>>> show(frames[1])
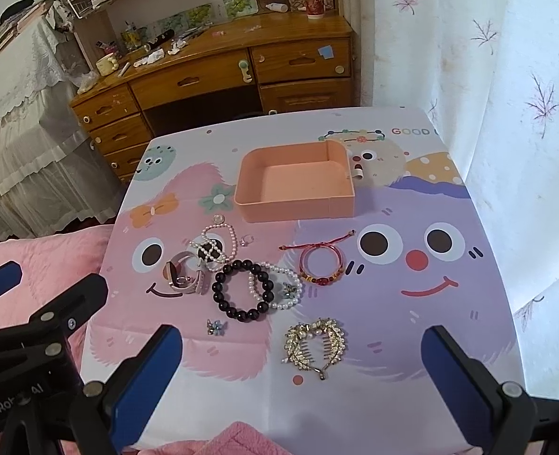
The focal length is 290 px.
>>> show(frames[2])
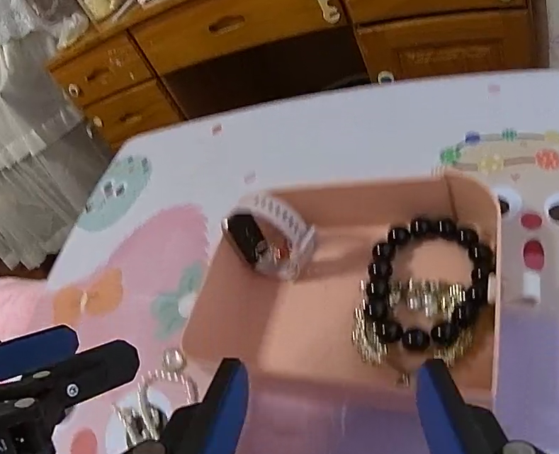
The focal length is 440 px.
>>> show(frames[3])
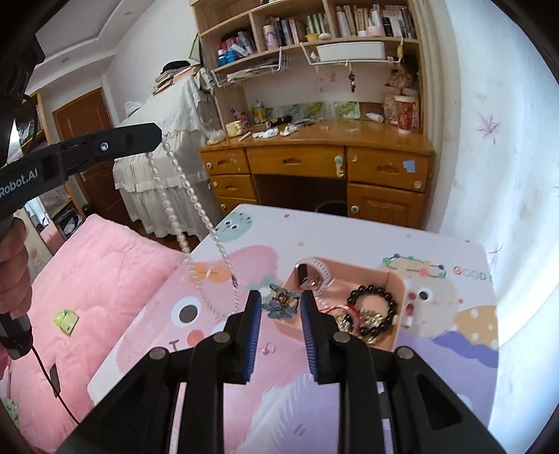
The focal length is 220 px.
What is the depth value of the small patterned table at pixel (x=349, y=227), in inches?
17.7 inches
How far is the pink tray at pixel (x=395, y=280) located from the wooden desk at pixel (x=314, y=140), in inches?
26.6 inches
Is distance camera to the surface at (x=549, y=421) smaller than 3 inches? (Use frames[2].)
No
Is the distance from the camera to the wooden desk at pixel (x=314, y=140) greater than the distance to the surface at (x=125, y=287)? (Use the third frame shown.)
Yes
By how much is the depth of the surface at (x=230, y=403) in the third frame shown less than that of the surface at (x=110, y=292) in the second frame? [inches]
6.2 inches
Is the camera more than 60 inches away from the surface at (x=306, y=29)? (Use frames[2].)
No
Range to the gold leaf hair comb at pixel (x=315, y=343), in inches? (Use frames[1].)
13.0 inches
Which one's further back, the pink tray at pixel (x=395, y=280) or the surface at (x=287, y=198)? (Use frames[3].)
The surface at (x=287, y=198)
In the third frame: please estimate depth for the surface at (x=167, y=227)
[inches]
65.1 inches
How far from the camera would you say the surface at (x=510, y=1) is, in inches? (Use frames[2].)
23.8 inches
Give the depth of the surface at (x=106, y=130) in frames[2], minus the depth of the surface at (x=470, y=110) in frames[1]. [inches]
32.6 inches
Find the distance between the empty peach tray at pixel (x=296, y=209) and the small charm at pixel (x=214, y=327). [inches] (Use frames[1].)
8.0 inches
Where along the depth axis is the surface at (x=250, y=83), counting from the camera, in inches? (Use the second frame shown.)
50.0 inches
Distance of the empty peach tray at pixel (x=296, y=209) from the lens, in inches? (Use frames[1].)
16.7 inches
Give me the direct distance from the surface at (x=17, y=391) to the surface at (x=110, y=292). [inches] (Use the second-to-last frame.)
10.5 inches
